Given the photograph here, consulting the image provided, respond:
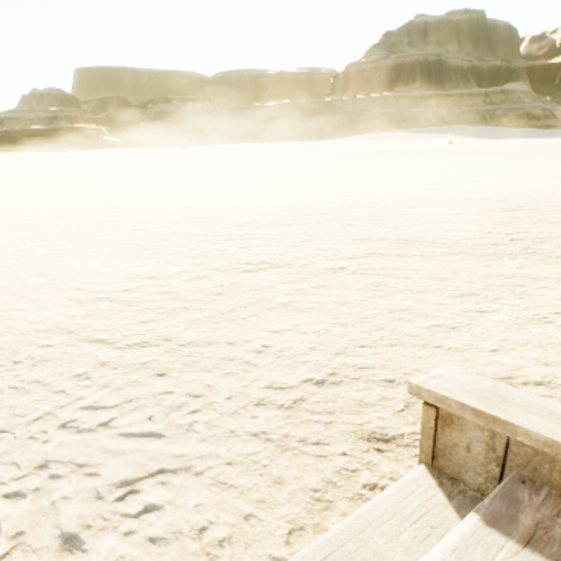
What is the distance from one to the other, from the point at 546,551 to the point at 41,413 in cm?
202

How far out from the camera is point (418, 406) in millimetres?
2397

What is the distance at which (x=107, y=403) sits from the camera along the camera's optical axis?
91.1 inches

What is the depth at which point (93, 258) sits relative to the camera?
5.30m

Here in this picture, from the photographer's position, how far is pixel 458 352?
118 inches

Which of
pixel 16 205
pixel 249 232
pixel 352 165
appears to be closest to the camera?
pixel 249 232

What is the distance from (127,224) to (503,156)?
2303 centimetres

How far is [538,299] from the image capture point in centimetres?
398

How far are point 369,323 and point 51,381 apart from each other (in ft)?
6.81

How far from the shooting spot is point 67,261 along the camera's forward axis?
203 inches

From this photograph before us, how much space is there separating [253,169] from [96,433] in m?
19.1

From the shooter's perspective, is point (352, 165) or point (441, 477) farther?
point (352, 165)

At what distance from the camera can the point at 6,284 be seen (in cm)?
429

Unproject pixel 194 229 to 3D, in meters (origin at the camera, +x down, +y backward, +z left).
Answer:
(-0.74, -7.03, 1.29)

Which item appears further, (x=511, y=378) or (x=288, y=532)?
(x=511, y=378)

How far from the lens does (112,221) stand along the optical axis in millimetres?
7806

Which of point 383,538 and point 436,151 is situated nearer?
point 383,538

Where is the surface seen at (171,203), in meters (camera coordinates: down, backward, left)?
(-1.60, -10.03, 2.32)

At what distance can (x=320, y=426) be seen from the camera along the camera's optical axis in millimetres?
2200

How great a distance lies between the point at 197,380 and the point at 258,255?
9.72 ft

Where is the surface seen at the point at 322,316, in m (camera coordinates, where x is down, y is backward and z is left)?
(0.26, -3.56, -0.28)

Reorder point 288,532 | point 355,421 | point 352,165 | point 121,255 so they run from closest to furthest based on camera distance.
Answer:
point 288,532 → point 355,421 → point 121,255 → point 352,165

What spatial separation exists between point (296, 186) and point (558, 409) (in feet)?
38.6
